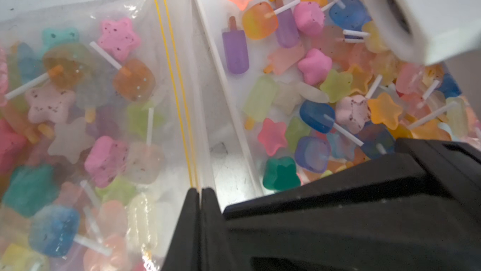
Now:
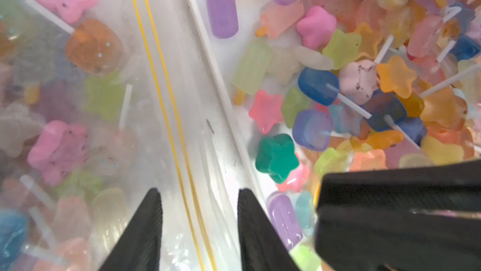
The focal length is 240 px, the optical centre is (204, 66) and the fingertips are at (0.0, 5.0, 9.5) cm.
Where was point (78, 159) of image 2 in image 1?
[120, 168]
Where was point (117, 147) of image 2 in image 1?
[147, 160]
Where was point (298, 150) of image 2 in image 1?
[299, 172]
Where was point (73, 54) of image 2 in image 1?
[119, 85]
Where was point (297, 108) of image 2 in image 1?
[298, 135]
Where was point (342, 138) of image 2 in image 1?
[339, 163]
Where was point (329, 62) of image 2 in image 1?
[325, 96]
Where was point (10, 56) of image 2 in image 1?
[76, 85]
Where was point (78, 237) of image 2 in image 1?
[115, 233]
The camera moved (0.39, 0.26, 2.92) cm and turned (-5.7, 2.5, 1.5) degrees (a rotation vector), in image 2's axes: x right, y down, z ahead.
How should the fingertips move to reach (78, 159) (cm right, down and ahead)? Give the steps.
Match in image 1: (120, 168)
Lens distortion: small
Without the rotation = (120, 168) rotated by (5.7, -2.5, -1.5) degrees = (114, 144)
Parallax in x = 114 − 78 = 36 px
Pixels from centre = 114 − 204 = -90 px
Depth = (focal length × move right − pixels from centre × move ahead) / parallax = (240 × 0.39 − (-90) × 2.92) / 36 = (93.6 − (-262.8)) / 36 = 356.4 / 36 = 9.9 cm
Right of the camera ≈ -5.2 cm
Down from the camera ≈ 3.6 cm
From the fingertips = (right, down, depth) − fingertips = (-5.2, 3.6, 9.9) − (0.0, 5.0, 9.5) = (-5.2, -1.4, 0.4) cm
If I closed now, would that point be between the fingertips? no
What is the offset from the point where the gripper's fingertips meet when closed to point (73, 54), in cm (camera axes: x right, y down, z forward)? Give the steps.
Match in image 1: (119, 85)
Lens distortion: small
Without the rotation = (119, 85) rotated by (5.7, -2.5, -1.5) degrees = (108, 64)
Parallax in x = 108 − 73 = 35 px
Pixels from centre = 108 − 204 = -96 px
Depth = (focal length × move right − pixels from centre × move ahead) / parallax = (240 × 0.39 − (-96) × 2.92) / 35 = (93.6 − (-280.32)) / 35 = 373.92 / 35 = 10.7 cm
Right of the camera = (x − centre x) × depth / focal length = (73 − 204) × 10.7 / 240 = -5.8 cm
Down from the camera = (y − centre y) × depth / focal length = (54 − 66) × 10.7 / 240 = -0.5 cm
From the fingertips = (right, down, depth) − fingertips = (-5.8, -0.5, 10.7) − (0.0, 5.0, 9.5) = (-5.8, -5.5, 1.2) cm
If I closed now, would that point be between the fingertips? no
